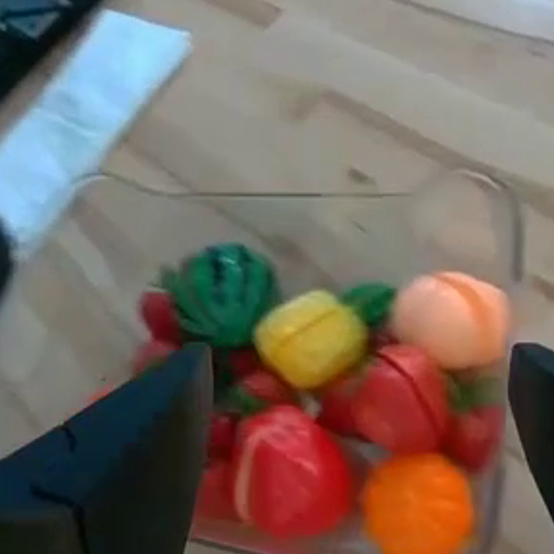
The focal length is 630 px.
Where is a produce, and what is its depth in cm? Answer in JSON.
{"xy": [418, 503], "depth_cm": 27.5}
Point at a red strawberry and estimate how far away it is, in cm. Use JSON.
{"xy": [156, 306], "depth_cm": 37.3}
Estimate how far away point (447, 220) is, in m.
0.380
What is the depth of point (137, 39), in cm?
55.3
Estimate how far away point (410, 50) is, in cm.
45.0
